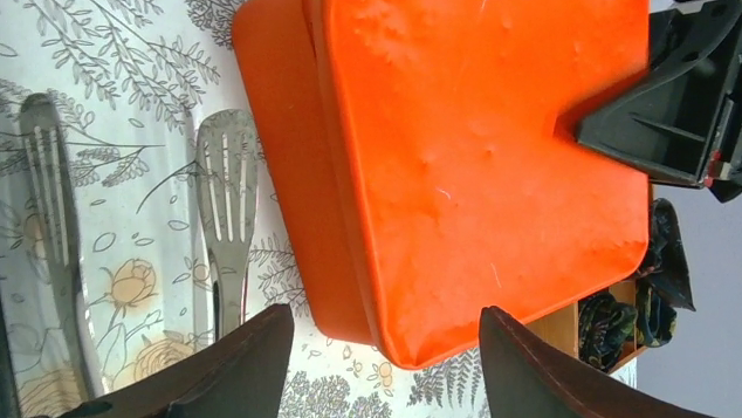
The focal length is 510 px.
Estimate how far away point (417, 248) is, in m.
0.233
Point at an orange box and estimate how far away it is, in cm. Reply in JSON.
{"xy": [426, 69], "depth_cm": 21.5}
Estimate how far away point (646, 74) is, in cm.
27.2
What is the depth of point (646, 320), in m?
0.560
